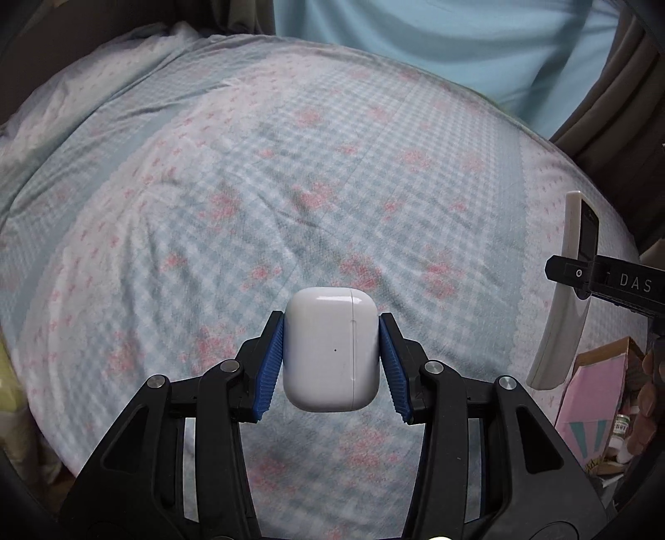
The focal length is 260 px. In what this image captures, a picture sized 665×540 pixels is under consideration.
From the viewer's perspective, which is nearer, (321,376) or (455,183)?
(321,376)

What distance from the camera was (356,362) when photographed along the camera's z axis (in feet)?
0.320

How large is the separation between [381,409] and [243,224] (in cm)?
22.5

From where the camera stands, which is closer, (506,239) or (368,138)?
(506,239)

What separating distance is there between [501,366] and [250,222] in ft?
1.026

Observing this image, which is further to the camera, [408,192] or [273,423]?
[408,192]

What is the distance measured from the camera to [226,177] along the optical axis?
28.4 cm

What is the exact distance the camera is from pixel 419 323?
230mm

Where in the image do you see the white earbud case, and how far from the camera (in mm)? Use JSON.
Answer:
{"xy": [331, 349], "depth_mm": 99}

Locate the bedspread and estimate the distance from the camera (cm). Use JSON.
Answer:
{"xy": [249, 175], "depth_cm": 28.8}

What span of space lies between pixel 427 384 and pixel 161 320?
23.7cm

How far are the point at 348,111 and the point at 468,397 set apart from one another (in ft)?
1.345

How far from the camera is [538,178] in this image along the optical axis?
1.185 feet

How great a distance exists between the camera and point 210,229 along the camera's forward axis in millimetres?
251

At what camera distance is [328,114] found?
35.5 centimetres

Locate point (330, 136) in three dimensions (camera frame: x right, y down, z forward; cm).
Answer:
(-0.4, -16.5, 33.1)

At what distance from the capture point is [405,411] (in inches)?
2.55

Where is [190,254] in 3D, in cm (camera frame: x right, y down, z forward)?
(-14.7, -0.1, 23.6)

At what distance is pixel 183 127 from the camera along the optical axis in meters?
0.325
